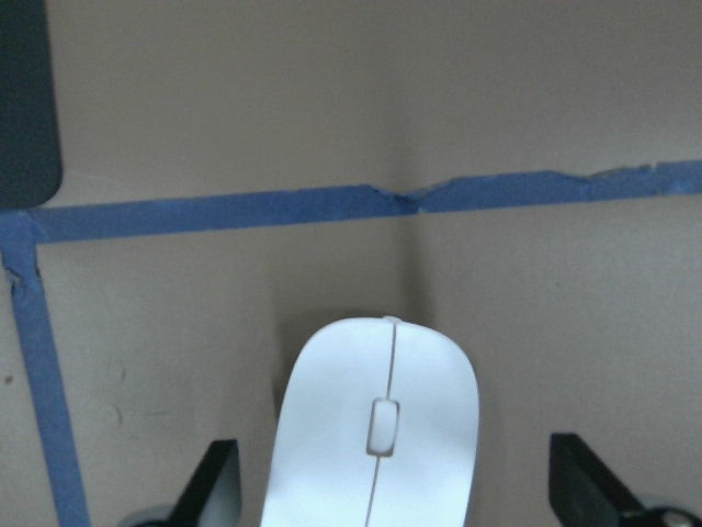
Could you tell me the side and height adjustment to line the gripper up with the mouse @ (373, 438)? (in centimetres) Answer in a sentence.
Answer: I'd say 0.6 cm left and 1.3 cm up.
